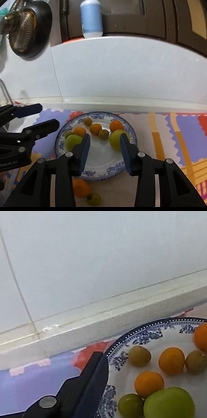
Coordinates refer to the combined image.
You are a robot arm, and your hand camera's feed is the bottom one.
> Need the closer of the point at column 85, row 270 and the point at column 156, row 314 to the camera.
The point at column 85, row 270.
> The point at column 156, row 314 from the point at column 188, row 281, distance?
7.2 cm.
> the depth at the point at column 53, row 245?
25.9 cm.
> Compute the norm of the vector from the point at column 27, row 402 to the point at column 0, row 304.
12.4 cm.
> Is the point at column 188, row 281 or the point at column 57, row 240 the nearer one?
The point at column 57, row 240.
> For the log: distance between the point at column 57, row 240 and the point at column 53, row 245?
0.8 cm.
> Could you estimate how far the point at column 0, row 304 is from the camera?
28.1 cm.
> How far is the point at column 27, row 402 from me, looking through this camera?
28.1 cm.
